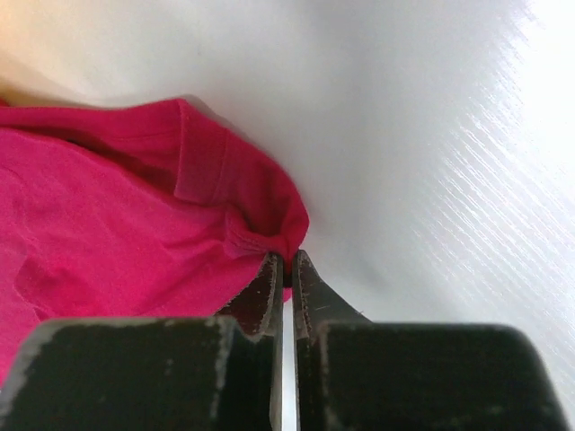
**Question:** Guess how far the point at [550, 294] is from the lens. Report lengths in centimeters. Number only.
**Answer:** 12.5

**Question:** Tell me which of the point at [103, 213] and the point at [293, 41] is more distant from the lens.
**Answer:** point at [103, 213]

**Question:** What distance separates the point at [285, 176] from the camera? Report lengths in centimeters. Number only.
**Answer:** 14.4

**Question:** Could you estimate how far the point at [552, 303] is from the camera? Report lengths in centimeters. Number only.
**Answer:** 12.6

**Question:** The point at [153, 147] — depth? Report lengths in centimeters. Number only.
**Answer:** 16.0

